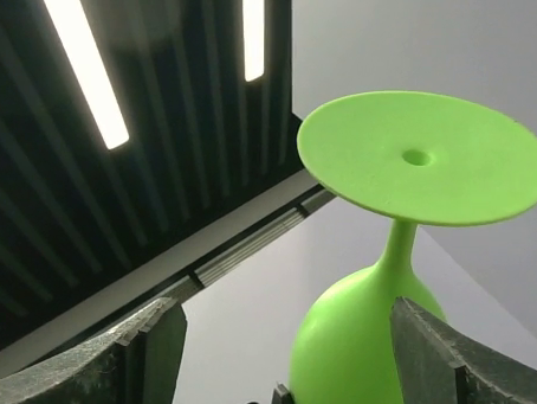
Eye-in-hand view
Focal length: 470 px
**If the end effector travels 50mm straight along where it's pointed, does it stop short of the stem located at (398, 252)? Answer yes or no.**
no

**Estimate how far the stem located at (398, 252) sits to the left or right of the gripper tips. Give it in mm. Digits only. Positive means right.**
41

